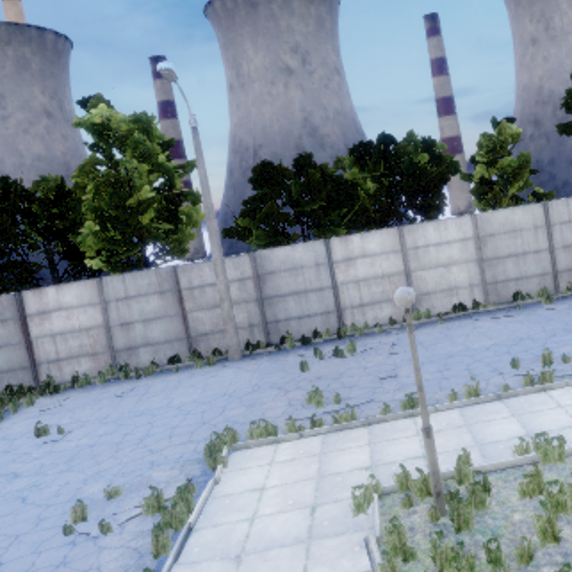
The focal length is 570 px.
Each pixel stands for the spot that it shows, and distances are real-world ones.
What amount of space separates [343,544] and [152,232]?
17.7m

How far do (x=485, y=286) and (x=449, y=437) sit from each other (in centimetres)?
1176

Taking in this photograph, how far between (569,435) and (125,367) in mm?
16623

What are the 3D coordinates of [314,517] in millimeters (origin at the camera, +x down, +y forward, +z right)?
(3633, 9633, 560)

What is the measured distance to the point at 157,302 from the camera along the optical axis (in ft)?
76.5

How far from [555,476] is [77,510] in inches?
328

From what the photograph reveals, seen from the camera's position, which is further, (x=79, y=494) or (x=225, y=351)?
(x=225, y=351)

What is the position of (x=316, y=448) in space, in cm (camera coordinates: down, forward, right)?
(328, 1232, 75)

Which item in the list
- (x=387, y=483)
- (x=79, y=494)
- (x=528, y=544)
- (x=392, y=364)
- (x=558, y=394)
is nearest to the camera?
(x=528, y=544)

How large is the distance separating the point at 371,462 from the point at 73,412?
38.4 feet

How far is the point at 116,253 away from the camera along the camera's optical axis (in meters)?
24.6

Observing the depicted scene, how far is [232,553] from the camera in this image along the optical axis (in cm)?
928

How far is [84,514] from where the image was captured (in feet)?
38.0

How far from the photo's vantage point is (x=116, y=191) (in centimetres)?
2290

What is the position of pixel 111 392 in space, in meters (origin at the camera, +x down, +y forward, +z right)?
(3.41, 21.14, -5.55)

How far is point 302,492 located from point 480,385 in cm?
539

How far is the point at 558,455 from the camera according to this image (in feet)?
30.1

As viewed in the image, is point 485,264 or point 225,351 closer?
point 485,264

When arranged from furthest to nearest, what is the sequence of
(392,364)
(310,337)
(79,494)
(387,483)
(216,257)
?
(310,337)
(216,257)
(392,364)
(79,494)
(387,483)

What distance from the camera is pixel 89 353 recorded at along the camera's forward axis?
78.3ft

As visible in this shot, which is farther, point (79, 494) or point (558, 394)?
point (79, 494)

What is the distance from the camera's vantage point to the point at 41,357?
2411 cm

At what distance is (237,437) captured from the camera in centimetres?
1342
